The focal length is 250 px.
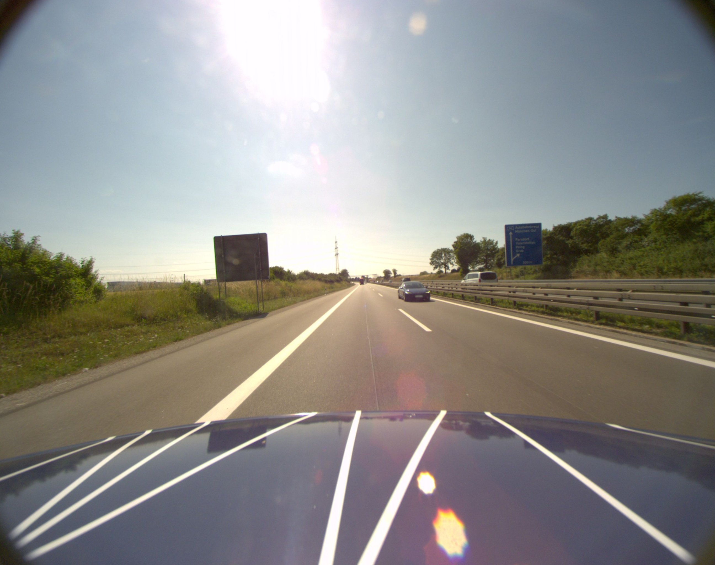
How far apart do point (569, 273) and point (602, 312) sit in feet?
95.6

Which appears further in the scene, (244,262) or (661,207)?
(661,207)

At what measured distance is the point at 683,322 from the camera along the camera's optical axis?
5.05 meters

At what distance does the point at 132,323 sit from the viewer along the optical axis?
9.11 meters

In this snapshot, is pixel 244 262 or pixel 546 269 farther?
pixel 546 269

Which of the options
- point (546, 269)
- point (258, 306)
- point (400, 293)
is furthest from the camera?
point (546, 269)

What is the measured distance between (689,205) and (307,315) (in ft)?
107

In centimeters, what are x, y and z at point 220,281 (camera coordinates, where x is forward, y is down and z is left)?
(1625, -23, 896)

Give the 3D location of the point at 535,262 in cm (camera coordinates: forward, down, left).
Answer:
(3565, -327, -2500)

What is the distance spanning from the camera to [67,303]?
8.12m

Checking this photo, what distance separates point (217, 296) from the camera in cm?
1686

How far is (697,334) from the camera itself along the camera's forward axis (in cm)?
516

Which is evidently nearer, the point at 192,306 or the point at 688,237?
the point at 192,306

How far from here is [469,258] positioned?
56.5 metres

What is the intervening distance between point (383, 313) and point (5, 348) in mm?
11538

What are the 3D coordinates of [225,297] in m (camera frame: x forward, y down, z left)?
(16.92, 0.82, 9.00)

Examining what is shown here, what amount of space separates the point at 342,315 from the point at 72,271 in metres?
9.71

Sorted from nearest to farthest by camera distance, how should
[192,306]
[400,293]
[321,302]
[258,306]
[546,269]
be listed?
[192,306] → [258,306] → [321,302] → [400,293] → [546,269]

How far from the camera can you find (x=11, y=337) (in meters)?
6.14

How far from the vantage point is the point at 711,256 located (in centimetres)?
1805

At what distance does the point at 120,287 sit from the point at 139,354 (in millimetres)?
5945

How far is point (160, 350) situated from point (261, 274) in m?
9.47

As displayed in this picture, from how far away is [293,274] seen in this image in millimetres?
41384
